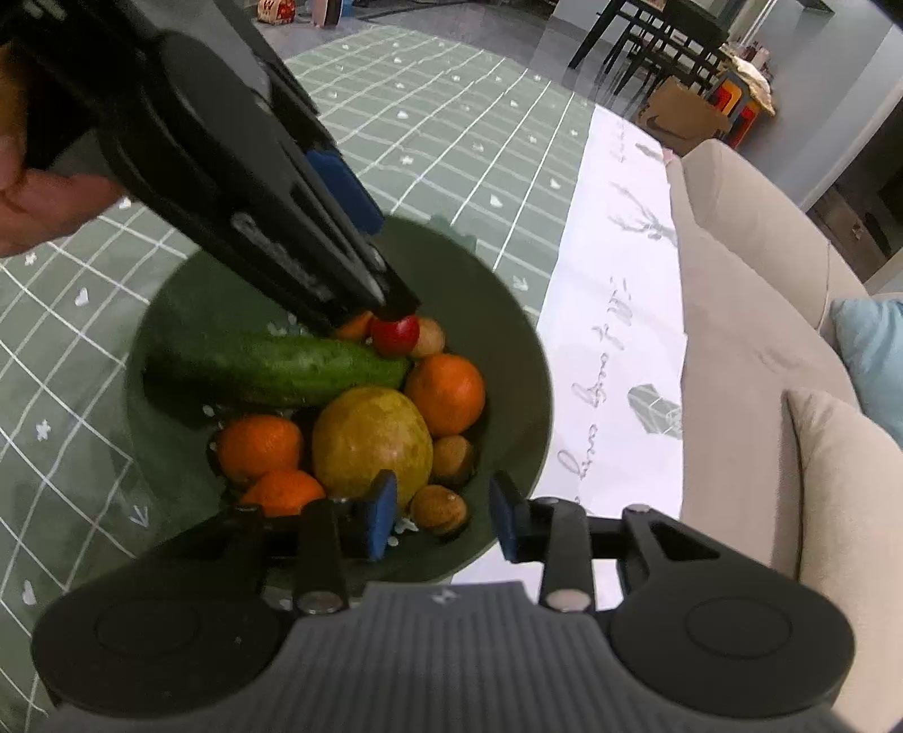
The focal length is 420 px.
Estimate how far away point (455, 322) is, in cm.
23.4
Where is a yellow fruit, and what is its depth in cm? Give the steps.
Pixel: (368, 431)
Opposite edges: (312, 435), (432, 454)
Size in the image = √((432 − 312)² + (454 − 435)²) = 121 px
Actual size ≈ 5.5 cm
Depth = focal length × actual size / size in the image = 420 × 5.5 / 121 = 19.1 cm
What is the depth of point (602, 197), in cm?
45.2
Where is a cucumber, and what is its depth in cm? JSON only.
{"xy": [264, 370], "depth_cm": 18.1}
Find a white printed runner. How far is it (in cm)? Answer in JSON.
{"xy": [609, 329], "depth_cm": 33.9}
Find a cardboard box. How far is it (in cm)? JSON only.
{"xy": [675, 115], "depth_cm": 166.9}
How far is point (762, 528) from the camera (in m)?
0.283
